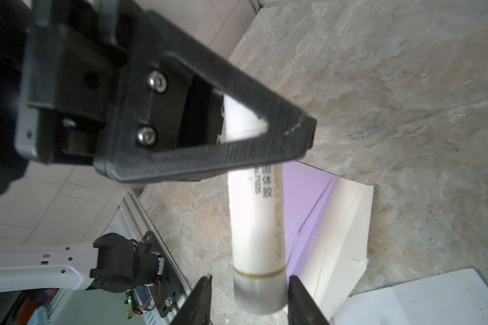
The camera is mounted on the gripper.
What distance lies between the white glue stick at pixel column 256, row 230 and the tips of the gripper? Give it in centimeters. 3.2
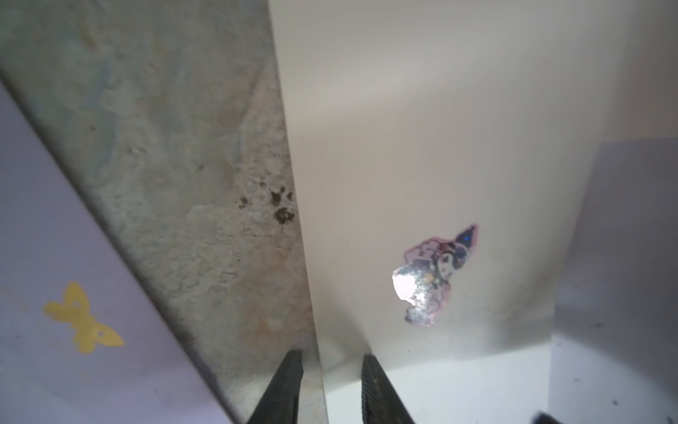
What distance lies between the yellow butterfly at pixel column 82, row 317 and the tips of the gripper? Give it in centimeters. 8.8
